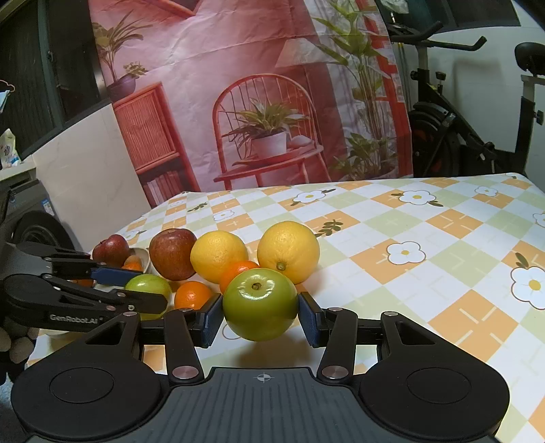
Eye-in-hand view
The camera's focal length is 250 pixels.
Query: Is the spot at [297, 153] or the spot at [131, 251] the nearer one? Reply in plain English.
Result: Closer: the spot at [131, 251]
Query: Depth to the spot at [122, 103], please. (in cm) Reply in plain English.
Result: It's roughly 75.1cm from the lens.
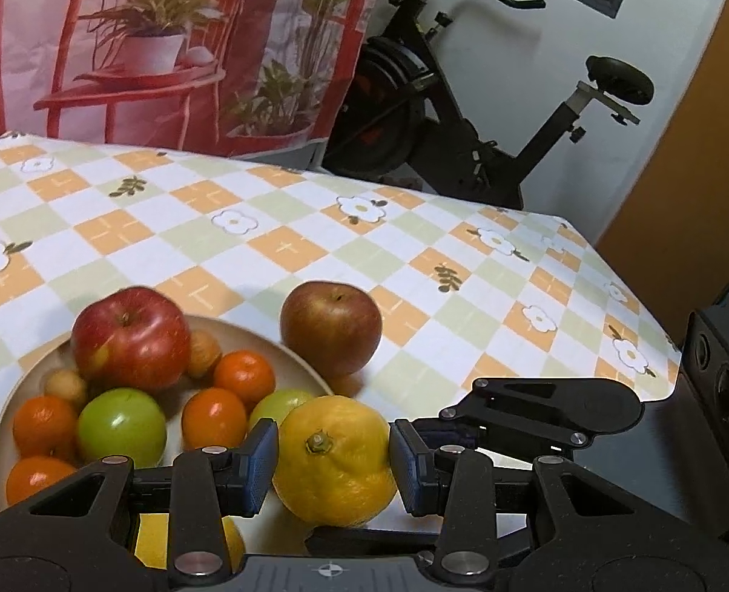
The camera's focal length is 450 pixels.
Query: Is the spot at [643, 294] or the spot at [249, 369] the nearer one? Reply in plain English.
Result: Closer: the spot at [249, 369]
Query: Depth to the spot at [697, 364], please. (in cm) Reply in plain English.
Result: It's roughly 15.3cm from the lens.
